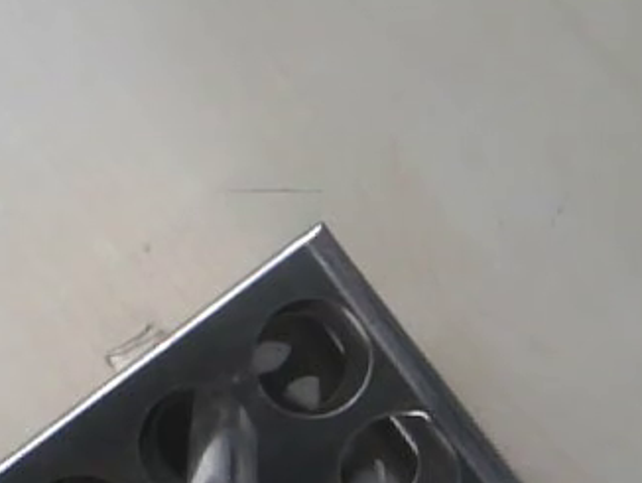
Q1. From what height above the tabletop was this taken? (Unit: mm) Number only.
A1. 257

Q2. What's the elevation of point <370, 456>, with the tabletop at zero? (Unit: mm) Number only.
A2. 84

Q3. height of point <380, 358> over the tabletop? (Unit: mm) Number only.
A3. 87

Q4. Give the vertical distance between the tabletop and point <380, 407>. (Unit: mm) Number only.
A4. 87

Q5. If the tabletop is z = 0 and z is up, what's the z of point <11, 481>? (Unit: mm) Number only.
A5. 87

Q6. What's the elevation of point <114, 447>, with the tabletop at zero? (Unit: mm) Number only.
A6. 87

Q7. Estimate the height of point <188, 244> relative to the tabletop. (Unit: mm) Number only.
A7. 0

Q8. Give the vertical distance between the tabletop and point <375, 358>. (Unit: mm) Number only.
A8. 87

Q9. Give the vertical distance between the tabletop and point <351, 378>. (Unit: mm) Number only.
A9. 85

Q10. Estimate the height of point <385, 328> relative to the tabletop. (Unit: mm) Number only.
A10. 87

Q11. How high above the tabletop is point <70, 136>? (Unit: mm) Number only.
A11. 0

